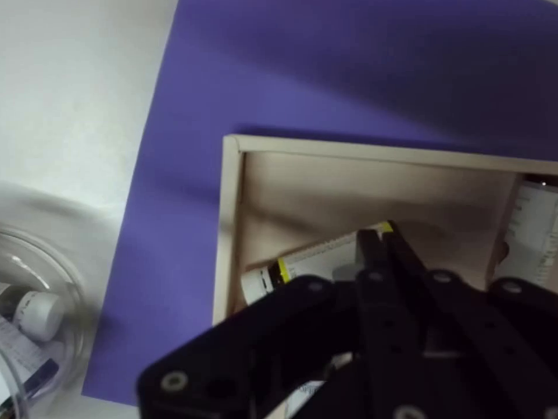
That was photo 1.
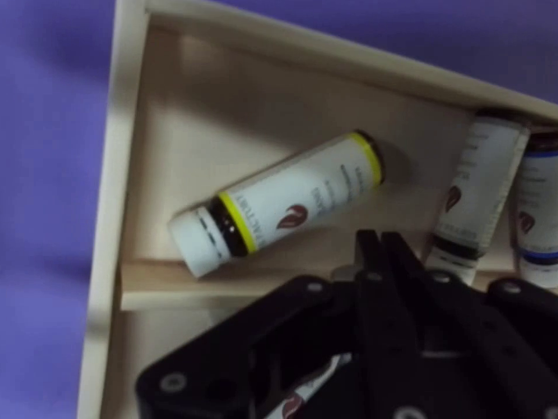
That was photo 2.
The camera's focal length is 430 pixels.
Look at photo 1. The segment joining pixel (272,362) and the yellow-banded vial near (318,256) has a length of 99 mm.
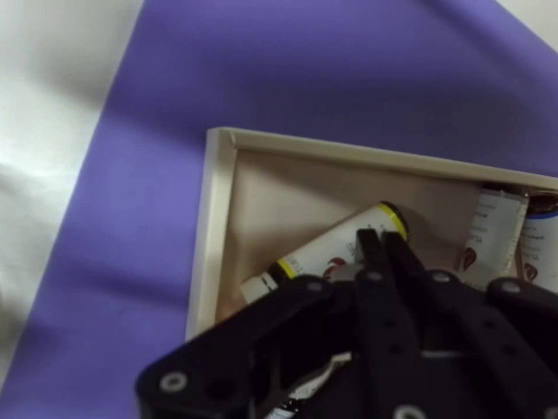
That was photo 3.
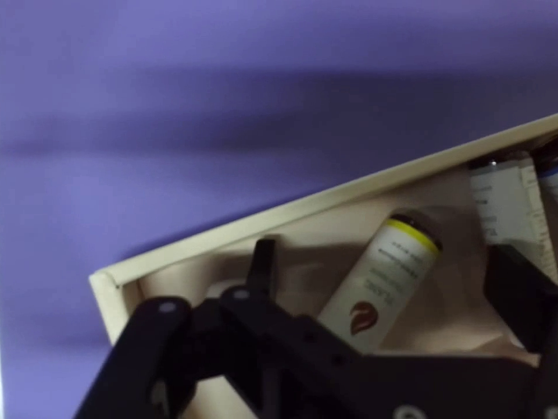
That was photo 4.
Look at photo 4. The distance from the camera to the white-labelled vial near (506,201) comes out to 168 mm.
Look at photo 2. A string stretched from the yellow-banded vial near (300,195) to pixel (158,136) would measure 52 mm.
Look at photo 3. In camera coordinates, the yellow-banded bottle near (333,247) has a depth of 181 mm.
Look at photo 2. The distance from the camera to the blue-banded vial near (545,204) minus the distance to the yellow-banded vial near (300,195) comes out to 49 mm.
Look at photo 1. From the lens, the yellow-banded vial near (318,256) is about 198 mm away.
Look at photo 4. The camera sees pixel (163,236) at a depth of 163 mm.
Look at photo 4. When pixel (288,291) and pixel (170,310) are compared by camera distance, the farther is pixel (288,291).
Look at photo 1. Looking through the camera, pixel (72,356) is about 214 mm away.
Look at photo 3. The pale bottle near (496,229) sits 218 mm from the camera.
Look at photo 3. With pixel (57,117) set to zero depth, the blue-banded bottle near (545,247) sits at 75 mm.
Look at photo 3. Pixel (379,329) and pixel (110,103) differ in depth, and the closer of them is pixel (379,329).
